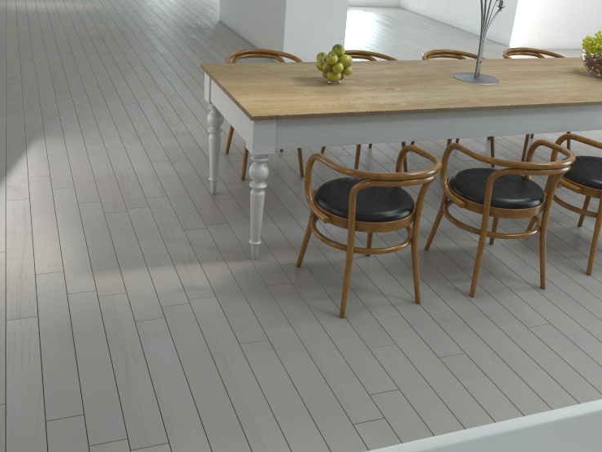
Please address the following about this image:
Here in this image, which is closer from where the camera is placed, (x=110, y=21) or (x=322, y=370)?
(x=322, y=370)

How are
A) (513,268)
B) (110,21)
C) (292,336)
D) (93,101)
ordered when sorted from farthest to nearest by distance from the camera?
1. (110,21)
2. (93,101)
3. (513,268)
4. (292,336)

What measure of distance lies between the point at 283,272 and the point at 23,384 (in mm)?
1362

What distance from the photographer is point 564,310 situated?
11.5 ft

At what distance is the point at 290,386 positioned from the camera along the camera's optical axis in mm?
2836

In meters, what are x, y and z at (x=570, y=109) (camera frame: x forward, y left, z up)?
(4.01, -1.51, 0.65)

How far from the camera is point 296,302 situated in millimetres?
3396

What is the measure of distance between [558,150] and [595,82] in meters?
1.18

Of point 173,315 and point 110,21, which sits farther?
point 110,21

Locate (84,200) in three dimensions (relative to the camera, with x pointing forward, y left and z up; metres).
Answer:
(4.24, 1.28, 0.15)

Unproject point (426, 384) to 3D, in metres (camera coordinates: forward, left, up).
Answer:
(2.91, -0.50, -0.63)

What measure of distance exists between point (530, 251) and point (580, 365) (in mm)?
1047

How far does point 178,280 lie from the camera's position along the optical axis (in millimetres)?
3489

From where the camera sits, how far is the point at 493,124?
12.7ft

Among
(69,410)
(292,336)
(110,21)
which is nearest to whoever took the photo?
(69,410)

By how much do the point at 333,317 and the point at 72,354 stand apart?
114 cm

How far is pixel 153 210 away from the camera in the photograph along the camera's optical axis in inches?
165

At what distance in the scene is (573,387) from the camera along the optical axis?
296 cm

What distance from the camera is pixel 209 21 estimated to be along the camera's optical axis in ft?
31.8

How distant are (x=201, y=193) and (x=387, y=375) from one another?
76.9 inches

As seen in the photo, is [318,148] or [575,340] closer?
[575,340]

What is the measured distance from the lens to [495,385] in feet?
9.65

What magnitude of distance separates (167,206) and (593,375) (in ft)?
8.00
